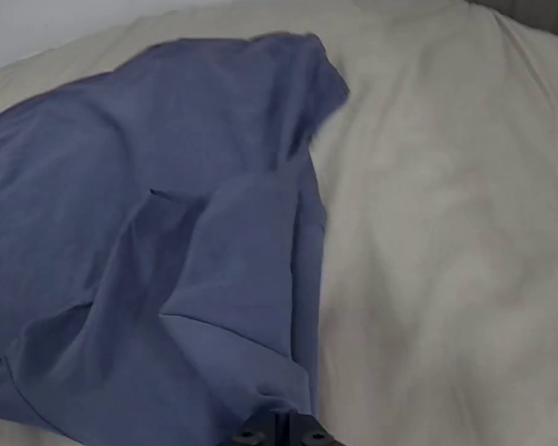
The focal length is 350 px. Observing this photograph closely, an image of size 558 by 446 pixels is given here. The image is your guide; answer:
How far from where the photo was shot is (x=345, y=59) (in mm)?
382

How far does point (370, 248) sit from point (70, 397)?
18.6 centimetres

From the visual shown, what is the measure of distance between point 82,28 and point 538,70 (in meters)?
1.164

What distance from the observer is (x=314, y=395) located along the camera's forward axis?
0.458ft

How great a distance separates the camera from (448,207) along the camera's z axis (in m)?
0.216

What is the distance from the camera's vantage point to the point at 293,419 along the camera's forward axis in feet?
0.311

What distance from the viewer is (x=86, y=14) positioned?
86.3 cm

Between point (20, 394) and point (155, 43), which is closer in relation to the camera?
point (20, 394)

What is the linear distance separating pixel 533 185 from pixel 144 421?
11.86 inches

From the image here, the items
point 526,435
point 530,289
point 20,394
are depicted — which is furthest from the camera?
point 530,289

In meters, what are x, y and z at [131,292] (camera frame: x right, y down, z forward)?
(-0.081, 0.037, 0.177)

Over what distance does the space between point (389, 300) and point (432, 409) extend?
0.062 m

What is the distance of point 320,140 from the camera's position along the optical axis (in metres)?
0.273

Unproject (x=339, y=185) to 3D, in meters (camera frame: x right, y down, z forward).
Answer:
(0.041, -0.026, 0.237)

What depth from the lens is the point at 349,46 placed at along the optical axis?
1.350 ft

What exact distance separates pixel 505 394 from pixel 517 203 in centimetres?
14.1

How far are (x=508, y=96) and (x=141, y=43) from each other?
0.587 m

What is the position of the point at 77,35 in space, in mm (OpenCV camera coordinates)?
(-631, -619, 900)

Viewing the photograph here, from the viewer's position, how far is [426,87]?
0.321 meters

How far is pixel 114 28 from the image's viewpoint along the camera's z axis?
0.769 m

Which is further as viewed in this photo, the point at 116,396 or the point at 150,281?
the point at 150,281

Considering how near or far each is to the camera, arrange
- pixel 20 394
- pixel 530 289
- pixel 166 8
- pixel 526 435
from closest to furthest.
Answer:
pixel 526 435
pixel 20 394
pixel 530 289
pixel 166 8
